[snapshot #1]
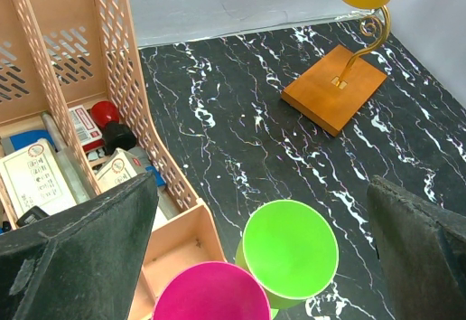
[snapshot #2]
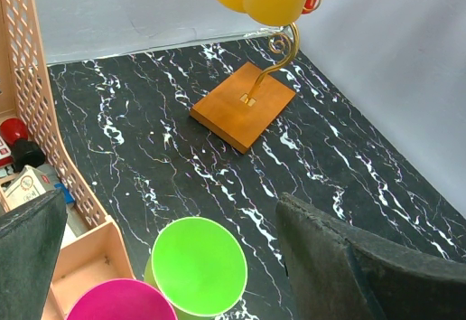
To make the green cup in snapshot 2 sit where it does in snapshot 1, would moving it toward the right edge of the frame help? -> yes
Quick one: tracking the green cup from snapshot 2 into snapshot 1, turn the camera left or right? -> right
